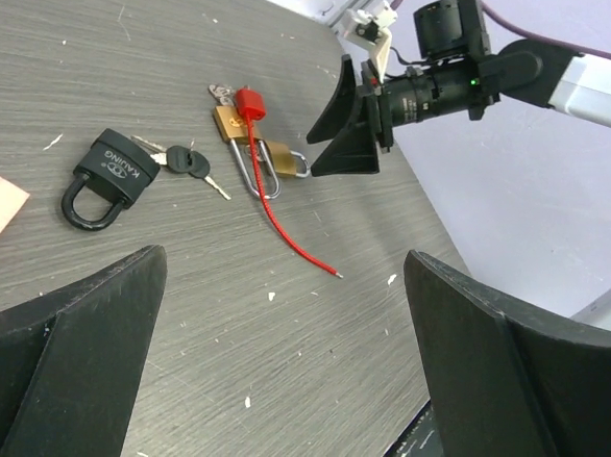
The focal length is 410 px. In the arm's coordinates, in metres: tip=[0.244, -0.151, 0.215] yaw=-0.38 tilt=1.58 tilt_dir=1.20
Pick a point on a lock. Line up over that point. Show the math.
Lock: at (117, 170)
Spot straight below the gripper: (91, 385)
Gap right in the image ≈ -0.037 m (measured in the arm's xy plane; from this camera angle, the point appears right of the landing spot)
Gap up in the image ≈ 0.155 m
Image right, in the arm's axes = (cos(yaw), sin(yaw)) = (cos(-0.38), sin(-0.38)) = (0.929, -0.371)
Image up, in the arm's axes = (-sin(yaw), cos(yaw)) = (0.371, 0.929)
Move = gap right × image right + gap up × image up = -0.037 × (0.929, -0.371) + 0.155 × (0.371, 0.929) = (0.023, 0.158) m
Target = tip + move = (0.244, -0.151) + (0.023, 0.158) = (0.267, 0.007) m
Length of the move = √(0.023² + 0.158²) = 0.160 m
Already lined up (within 0.02 m)? 0.160 ≥ 0.02, so no
